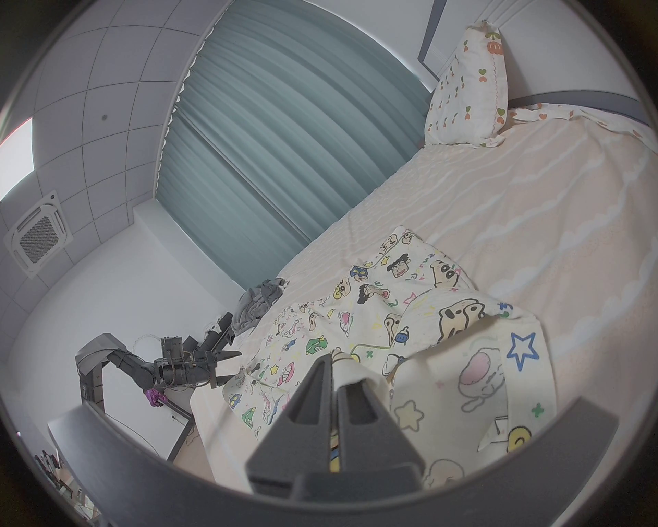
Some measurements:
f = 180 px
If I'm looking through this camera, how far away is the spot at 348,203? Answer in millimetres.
Depth: 1518 mm.
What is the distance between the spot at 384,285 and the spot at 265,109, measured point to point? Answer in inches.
Estimated: 70.8 in.
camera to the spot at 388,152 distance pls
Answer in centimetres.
120.1 cm or so.
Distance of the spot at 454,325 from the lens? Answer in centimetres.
Somewhere near 11.3 cm.
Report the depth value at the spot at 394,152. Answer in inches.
Maybe 46.7 in.
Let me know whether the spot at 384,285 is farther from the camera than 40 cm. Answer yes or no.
no
